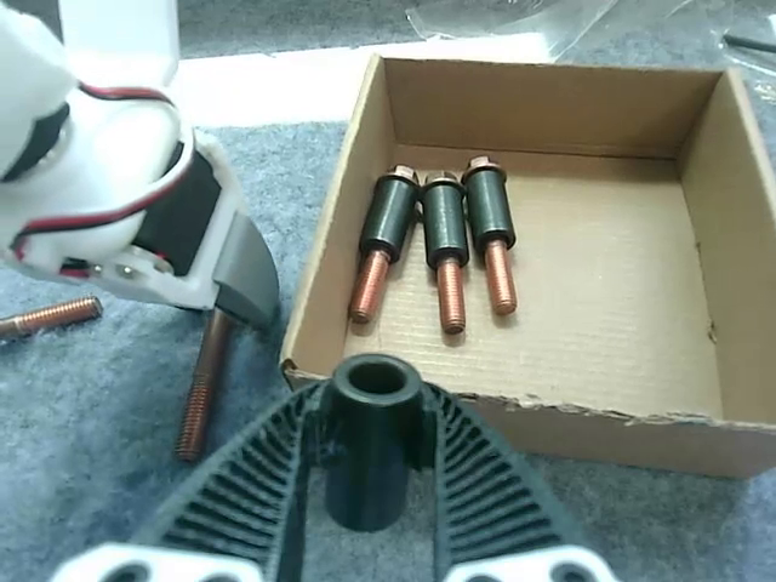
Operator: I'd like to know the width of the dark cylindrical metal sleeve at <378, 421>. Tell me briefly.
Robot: Maybe 17 millimetres.
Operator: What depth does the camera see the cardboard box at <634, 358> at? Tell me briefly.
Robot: 209 millimetres from the camera.
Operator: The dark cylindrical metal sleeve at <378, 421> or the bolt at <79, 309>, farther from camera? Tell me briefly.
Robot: The bolt, by depth.
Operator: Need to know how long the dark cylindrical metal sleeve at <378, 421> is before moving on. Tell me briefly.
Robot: 42 millimetres.
